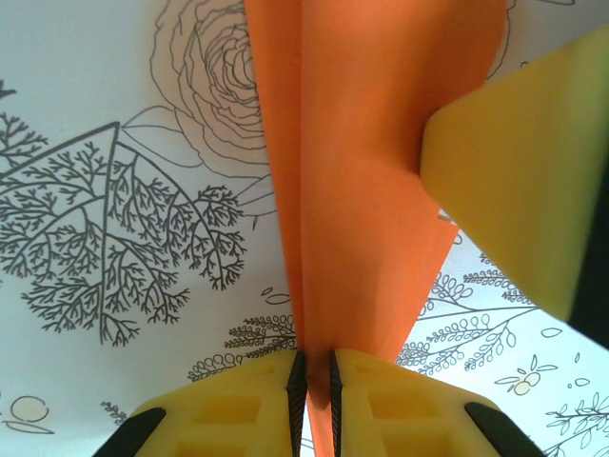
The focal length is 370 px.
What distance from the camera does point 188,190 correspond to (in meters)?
0.076

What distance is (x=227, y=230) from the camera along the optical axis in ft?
0.262

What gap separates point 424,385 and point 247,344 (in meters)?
0.041

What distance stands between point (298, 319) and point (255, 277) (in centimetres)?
1.5

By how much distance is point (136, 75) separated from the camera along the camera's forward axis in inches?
2.70

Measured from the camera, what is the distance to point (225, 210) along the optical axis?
0.258 feet

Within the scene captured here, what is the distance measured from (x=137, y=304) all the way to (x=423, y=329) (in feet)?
0.229

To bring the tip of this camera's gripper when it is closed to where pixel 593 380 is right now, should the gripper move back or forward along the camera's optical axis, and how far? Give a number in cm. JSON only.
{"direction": "forward", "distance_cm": 1.8}

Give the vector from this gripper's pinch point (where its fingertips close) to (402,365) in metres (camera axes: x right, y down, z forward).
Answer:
(0.023, 0.002, 0.004)

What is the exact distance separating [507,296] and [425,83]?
0.060m

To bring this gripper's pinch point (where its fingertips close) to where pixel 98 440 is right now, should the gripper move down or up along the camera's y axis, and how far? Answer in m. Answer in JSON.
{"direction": "down", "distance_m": 0.017}

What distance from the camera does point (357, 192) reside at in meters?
0.081

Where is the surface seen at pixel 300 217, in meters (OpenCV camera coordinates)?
(-0.002, -0.003, 0.081)

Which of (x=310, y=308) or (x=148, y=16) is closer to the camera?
(x=148, y=16)

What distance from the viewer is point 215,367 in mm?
89

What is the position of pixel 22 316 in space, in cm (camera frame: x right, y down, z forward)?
(-6.0, 1.8, 7.8)

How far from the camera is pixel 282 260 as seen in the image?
84mm

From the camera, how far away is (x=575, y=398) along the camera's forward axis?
0.369 feet

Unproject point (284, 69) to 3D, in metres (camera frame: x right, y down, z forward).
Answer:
(-0.005, -0.031, 0.072)

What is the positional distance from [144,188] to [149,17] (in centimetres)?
3.1

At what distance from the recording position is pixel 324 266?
0.084m

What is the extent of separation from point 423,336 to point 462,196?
0.048 metres

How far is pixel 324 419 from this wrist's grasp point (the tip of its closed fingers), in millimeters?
17
